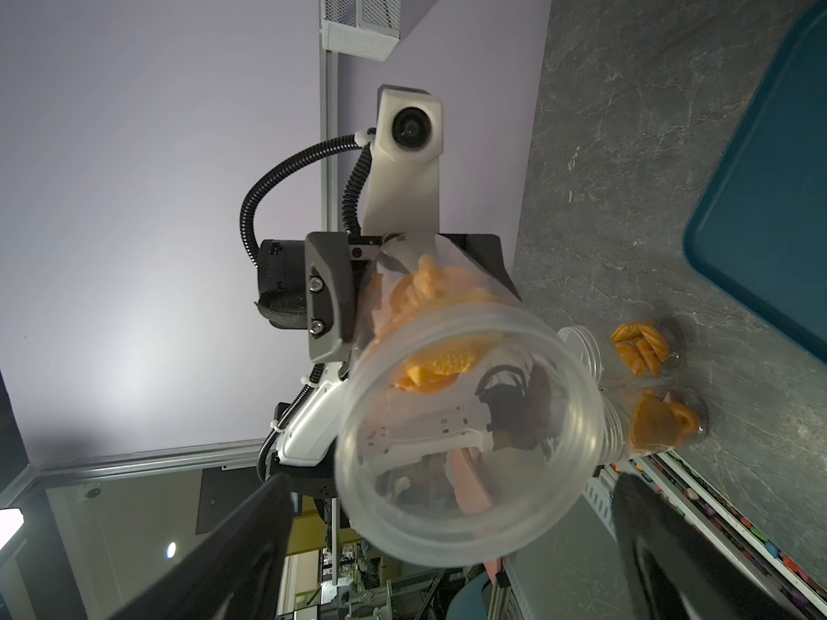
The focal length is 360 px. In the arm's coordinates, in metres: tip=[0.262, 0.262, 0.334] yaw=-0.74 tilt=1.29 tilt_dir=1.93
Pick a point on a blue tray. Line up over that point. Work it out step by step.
Blue tray: pixel (823, 229)
Going straight down, the gripper lands: right of the image
Error right in the image ≈ -0.085 m
Error up in the image ≈ 0.098 m
Image right, in the arm's axes = (cos(yaw), sin(yaw)) = (cos(-0.74), sin(-0.74)) = (0.738, -0.674)
Image up, in the arm's axes = (-sin(yaw), cos(yaw)) = (0.674, 0.738)
Move = error right · image right + error up · image up = -0.085 · (0.738, -0.674) + 0.098 · (0.674, 0.738) = (0.003, 0.130) m
Goal = tip + move = (0.262, 0.262) + (0.003, 0.130) = (0.265, 0.392) m
Distance to move = √(0.003² + 0.130²) = 0.130 m
Lined up to begin with (within 0.02 m)? 0.130 ≥ 0.02, so no
